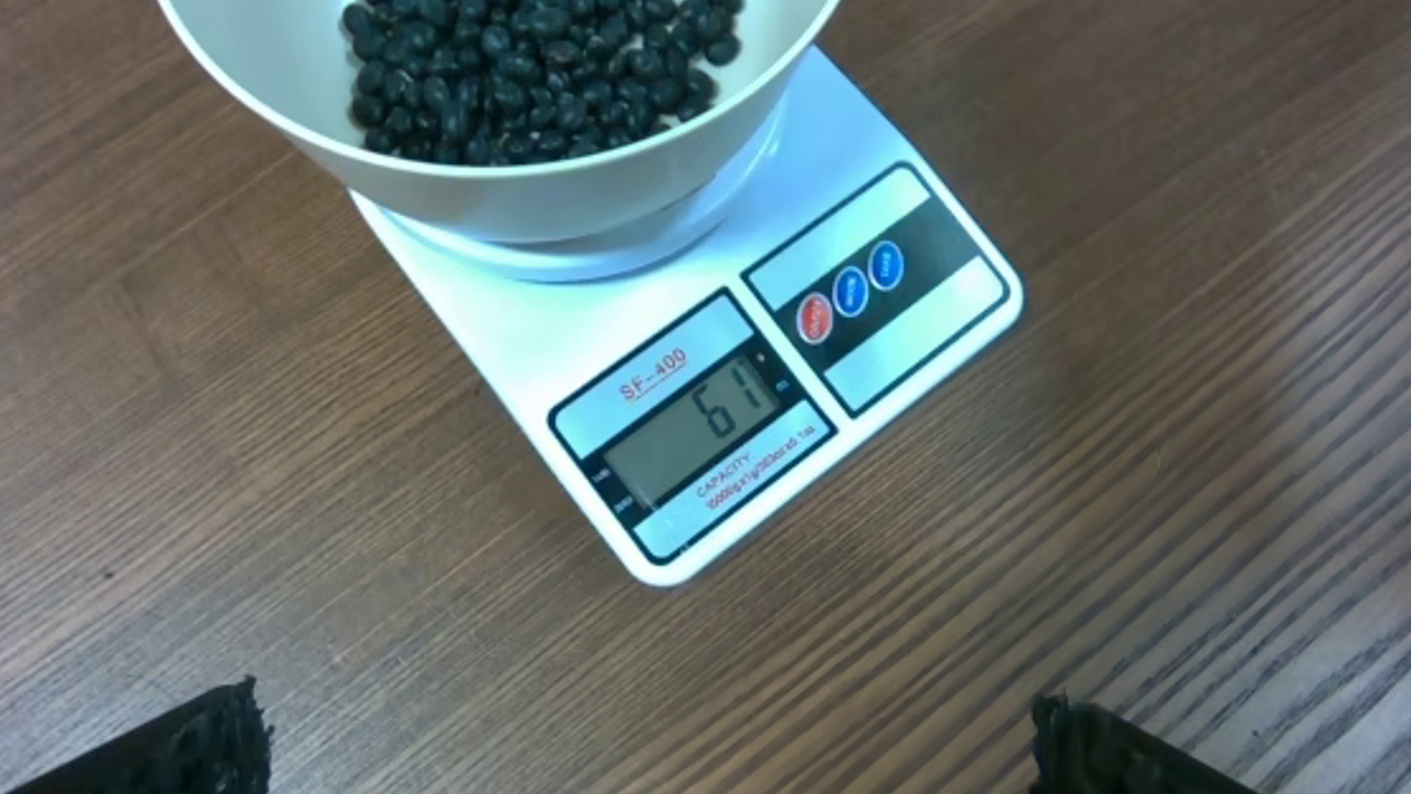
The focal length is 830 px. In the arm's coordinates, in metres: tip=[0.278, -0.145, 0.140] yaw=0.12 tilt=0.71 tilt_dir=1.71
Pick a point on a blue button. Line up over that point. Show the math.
Blue button: at (853, 287)
Spot straight below the gripper: (673, 693)
Offset right in the image ≈ 0.055 m
Offset up in the image ≈ 0.120 m
Image right, in the arm's axes = (cos(yaw), sin(yaw)) = (cos(0.12), sin(0.12)) = (0.993, 0.120)
Image up, in the arm's axes = (-sin(yaw), cos(yaw)) = (-0.120, 0.993)
Move = offset right × image right + offset up × image up = 0.055 × (0.993, 0.120) + 0.120 × (-0.120, 0.993) = (0.040, 0.126) m
New position = tip + move = (0.278, -0.145) + (0.040, 0.126) = (0.318, -0.019) m
Length of the move = √(0.040² + 0.126²) = 0.132 m
Lined up already (within 0.02 m)? 0.132 ≥ 0.02, so no
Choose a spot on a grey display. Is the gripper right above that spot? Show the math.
Grey display: at (709, 424)
Spot straight below the gripper: (673, 693)
Offset right in the image ≈ 0.010 m
Offset up in the image ≈ 0.076 m
Image right, in the arm's axes = (cos(yaw), sin(yaw)) = (cos(0.12), sin(0.12)) = (0.993, 0.120)
Image up, in the arm's axes = (-sin(yaw), cos(yaw)) = (-0.120, 0.993)
Move = offset right × image right + offset up × image up = 0.010 × (0.993, 0.120) + 0.076 × (-0.120, 0.993) = (0.001, 0.077) m
New position = tip + move = (0.278, -0.145) + (0.001, 0.077) = (0.279, -0.068) m
Length of the move = √(0.001² + 0.077²) = 0.077 m
Lined up (within 0.02 m)? 0.077 ≥ 0.02, so no
